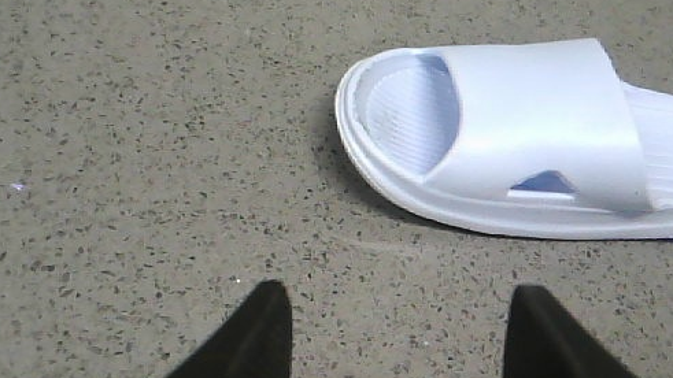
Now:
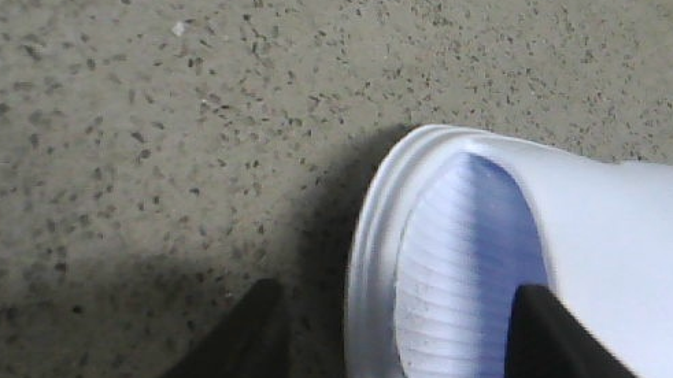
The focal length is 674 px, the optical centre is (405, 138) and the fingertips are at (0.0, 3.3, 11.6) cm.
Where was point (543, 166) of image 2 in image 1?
[459, 49]
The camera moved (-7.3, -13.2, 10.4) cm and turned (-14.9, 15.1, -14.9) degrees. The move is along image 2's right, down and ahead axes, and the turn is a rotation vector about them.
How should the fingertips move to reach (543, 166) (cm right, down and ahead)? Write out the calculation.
Match in image 1: (459, 49)
Lens distortion: small
Without the rotation = (459, 49) rotated by (14.9, -15.1, 14.9) degrees = (326, -146)
Shift in y = -146 - 166 = -312 px
Pixels from centre = -146 - 138 = -284 px
Depth = (focal length × move down - pixels from centre × move ahead) / shift = (674 × (-13.2) - (-284) × 10.4) / (-312) = (-8896.8 - (-2953.6)) / (-312) = -5943.2 / (-312) = 19.0 cm
Right of the camera = (x - centre x) × depth / focal length = (543 - 405) × 19.0 / 674 = 3.9 cm
Down from the camera = (y - centre y) × depth / focal length = (166 - 138) × 19.0 / 674 = 0.8 cm
Offset = (right, down, depth) - fingertips = (3.9, 0.8, 19.0) - (0.0, 3.3, 11.6) = (3.9, -2.5, 7.4) cm
Is that point where the fingertips would close? no
